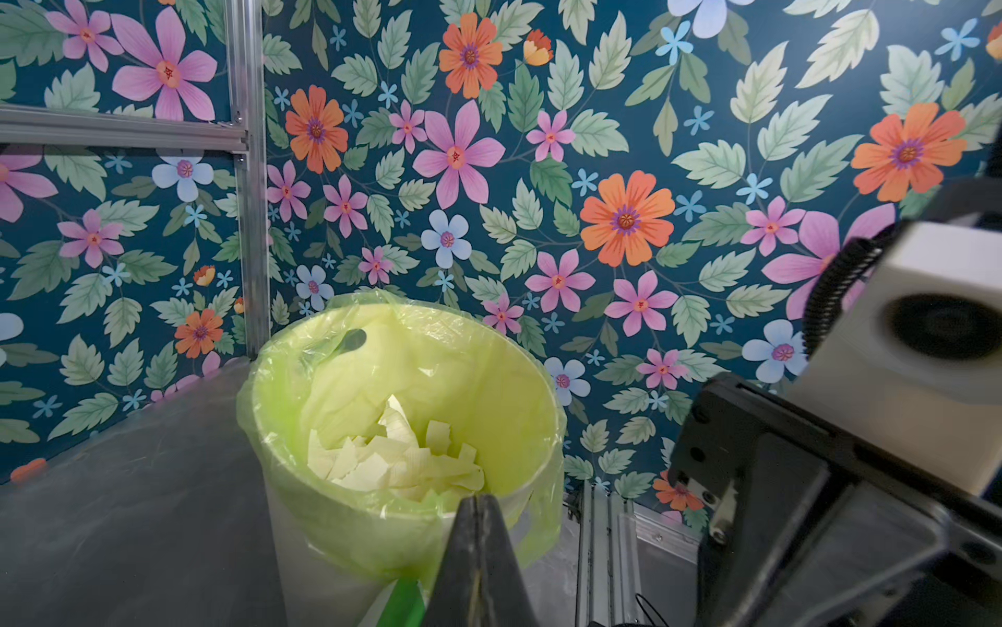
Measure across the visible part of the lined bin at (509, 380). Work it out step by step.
True size ≈ 22.5 cm
Edges: (265, 484), (561, 408)
Apparent size = √((561 − 265)² + (484 − 408)²) = 306 px
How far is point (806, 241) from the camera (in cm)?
42.4
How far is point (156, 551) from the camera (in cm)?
41.0
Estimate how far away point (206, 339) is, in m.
0.65
